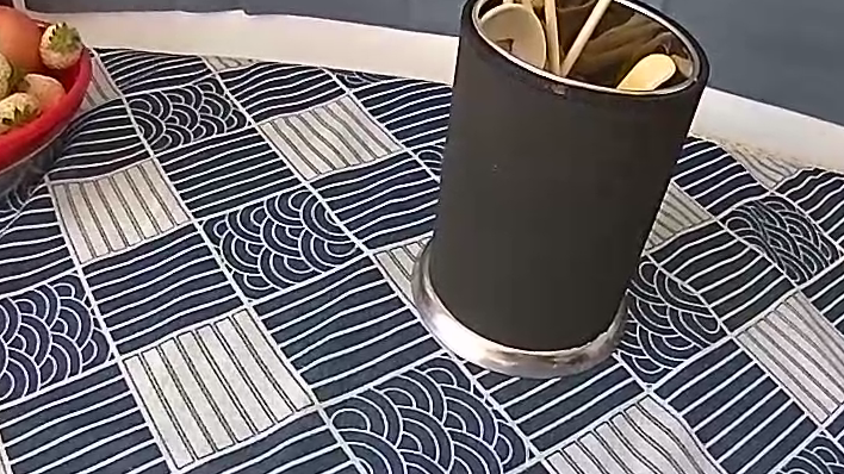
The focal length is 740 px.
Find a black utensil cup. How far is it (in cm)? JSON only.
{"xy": [557, 170], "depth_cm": 27.9}
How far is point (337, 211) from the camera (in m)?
0.436
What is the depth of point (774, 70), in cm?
52.4
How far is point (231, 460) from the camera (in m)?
0.324
